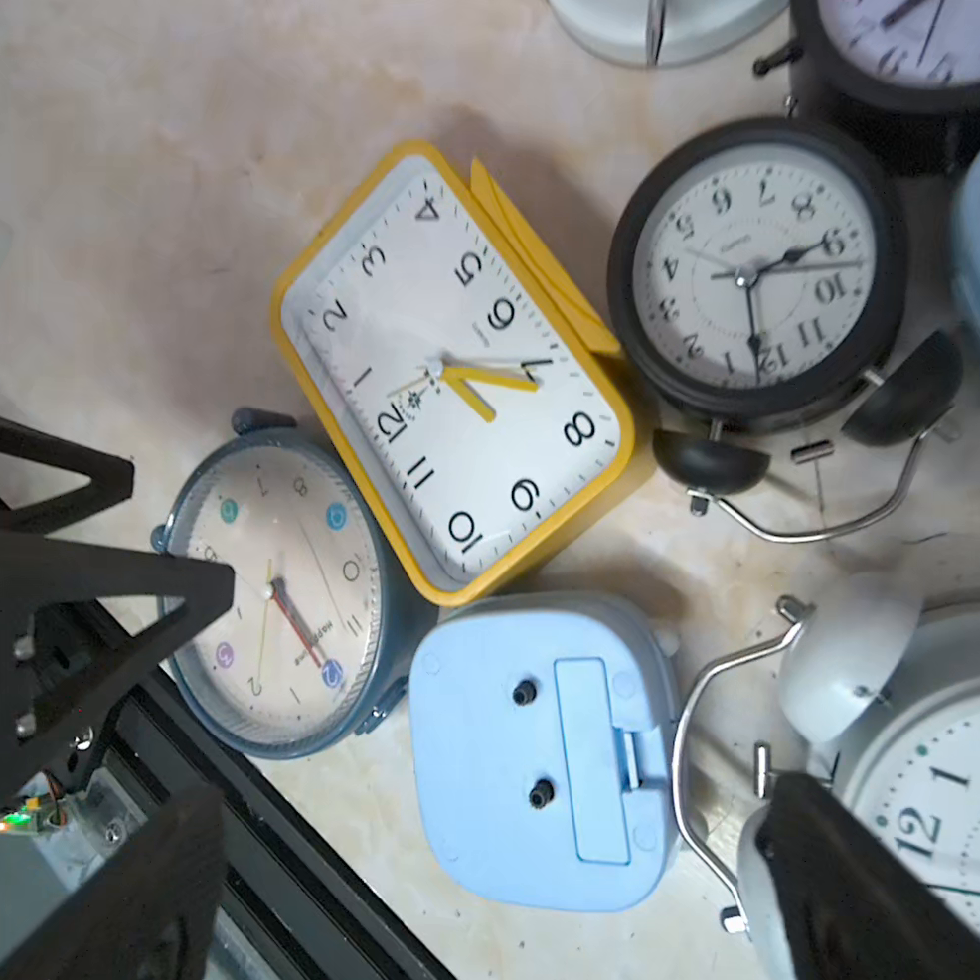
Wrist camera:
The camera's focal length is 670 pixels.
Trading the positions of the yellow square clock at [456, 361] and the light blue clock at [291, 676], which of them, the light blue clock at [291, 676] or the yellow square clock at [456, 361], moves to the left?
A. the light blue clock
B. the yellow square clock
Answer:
B
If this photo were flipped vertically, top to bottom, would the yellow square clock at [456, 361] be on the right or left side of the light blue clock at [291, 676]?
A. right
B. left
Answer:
A
